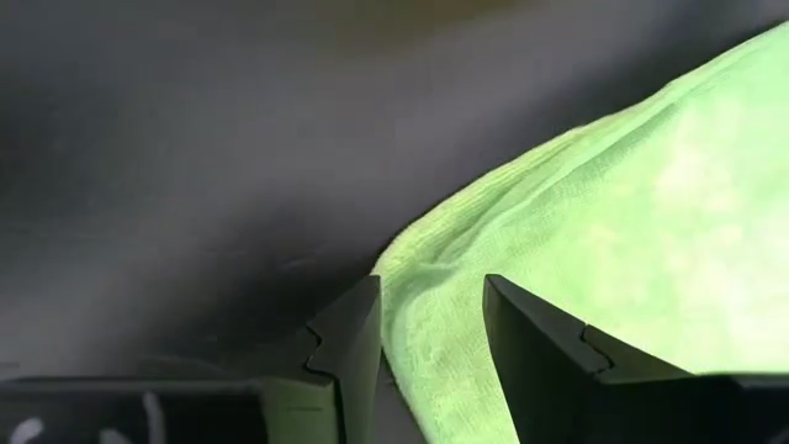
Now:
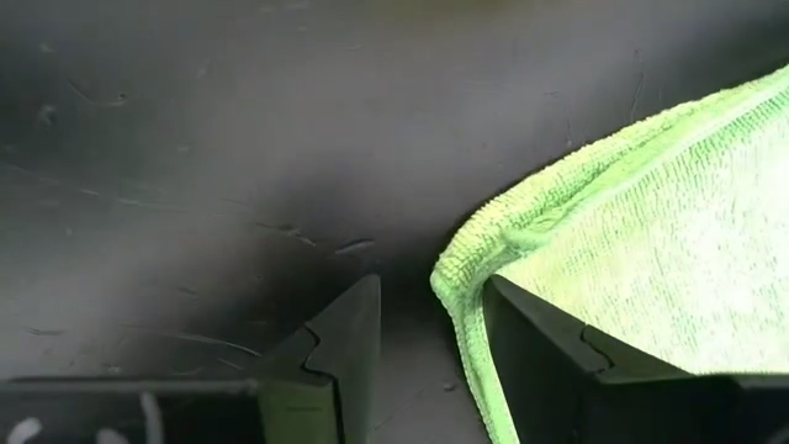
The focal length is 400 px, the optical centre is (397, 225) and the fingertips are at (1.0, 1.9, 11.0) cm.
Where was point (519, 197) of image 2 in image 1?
[433, 221]
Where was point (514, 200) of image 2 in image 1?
[429, 224]
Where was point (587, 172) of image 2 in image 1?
[493, 193]
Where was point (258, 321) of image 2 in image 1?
[210, 338]
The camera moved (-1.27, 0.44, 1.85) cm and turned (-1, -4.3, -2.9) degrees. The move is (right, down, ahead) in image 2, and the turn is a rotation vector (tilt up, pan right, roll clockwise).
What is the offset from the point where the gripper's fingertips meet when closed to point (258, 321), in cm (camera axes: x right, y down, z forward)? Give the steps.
In image 1: (210, 338)
Lens distortion: small
Corrected for the turn = (210, 338) rotated by (1, 4.3, 2.9) degrees = (241, 319)
Shift in x = 241 − 258 = -17 px
Pixels from centre = 241 − 397 = -156 px
Depth = (focal length × move right − pixels from centre × move ahead) ÷ shift = (400 × (-1.27) − (-156) × 1.85) ÷ (-17) = (-508 − (-288.6)) ÷ (-17) = -219.4 ÷ (-17) = 12.9 cm
Right of the camera = (x − centre x) × depth ÷ focal length = (258 − 397) × 12.9 ÷ 400 = -4.5 cm
Down from the camera = (y − centre y) × depth ÷ focal length = (321 − 225) × 12.9 ÷ 400 = 3.1 cm
From the fingertips = (right, down, depth) − fingertips = (-4.5, 3.1, 12.9) − (1.0, 1.9, 11.0) = (-5.5, 1.2, 1.9) cm
Between the fingers? no
